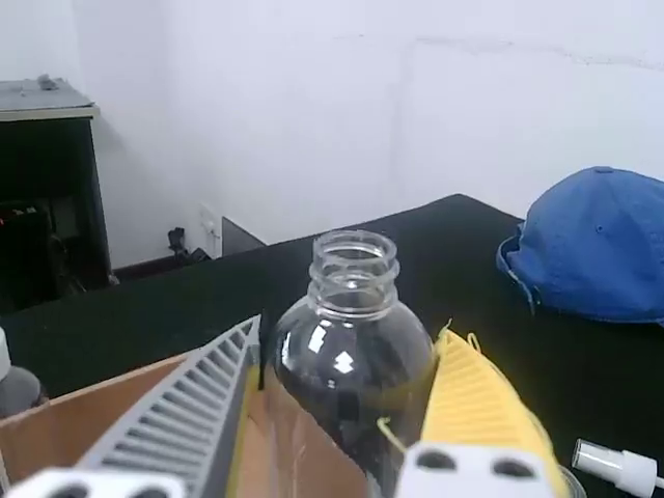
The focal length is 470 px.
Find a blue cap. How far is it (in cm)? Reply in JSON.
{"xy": [595, 246], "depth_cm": 40.3}
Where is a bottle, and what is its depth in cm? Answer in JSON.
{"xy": [352, 354], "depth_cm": 10.6}
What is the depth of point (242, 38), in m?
1.079
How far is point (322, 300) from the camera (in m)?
0.110
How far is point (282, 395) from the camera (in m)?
0.111
